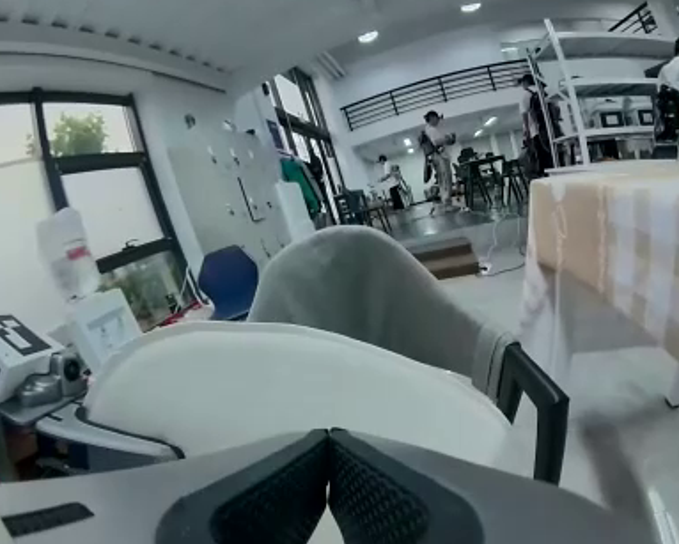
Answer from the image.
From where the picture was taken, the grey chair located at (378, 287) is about 46.2 centimetres away.
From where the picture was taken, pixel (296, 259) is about 50.4 centimetres away.
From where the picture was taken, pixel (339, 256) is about 48.6 centimetres away.
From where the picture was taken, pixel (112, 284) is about 168.9 centimetres away.
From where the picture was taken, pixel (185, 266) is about 222.2 centimetres away.
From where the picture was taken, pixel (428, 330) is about 41.7 centimetres away.
